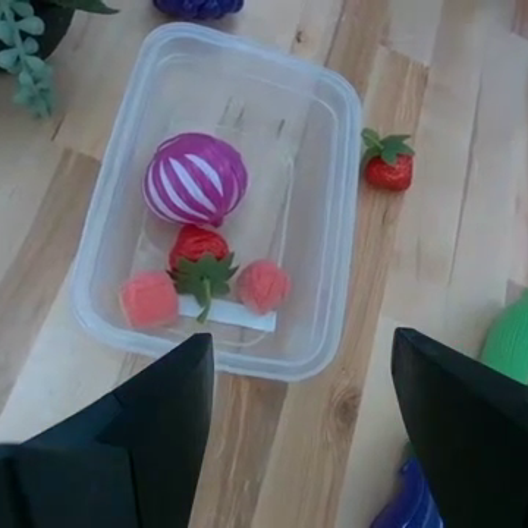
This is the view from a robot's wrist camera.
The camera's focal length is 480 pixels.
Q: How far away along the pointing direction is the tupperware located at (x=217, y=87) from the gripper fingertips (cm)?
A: That'd be 23 centimeters.
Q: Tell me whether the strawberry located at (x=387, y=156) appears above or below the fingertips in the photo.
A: In the photo, the strawberry located at (x=387, y=156) is above the fingertips.
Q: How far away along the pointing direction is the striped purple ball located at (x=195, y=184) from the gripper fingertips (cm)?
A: That'd be 13 centimeters.
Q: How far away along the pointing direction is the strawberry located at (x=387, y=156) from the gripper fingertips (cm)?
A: That'd be 20 centimeters.
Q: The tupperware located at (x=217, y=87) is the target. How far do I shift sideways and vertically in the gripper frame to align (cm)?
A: It's 4 centimeters to the left and 6 centimeters up.
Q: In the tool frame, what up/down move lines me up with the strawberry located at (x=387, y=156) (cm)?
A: It's 2 centimeters up in the gripper's frame.
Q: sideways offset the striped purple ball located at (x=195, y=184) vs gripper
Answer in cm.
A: 4 centimeters to the left, more or less.
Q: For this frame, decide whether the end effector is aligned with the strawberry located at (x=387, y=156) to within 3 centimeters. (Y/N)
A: N
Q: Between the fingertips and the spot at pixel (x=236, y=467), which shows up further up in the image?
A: In the image, the fingertips appear further up.
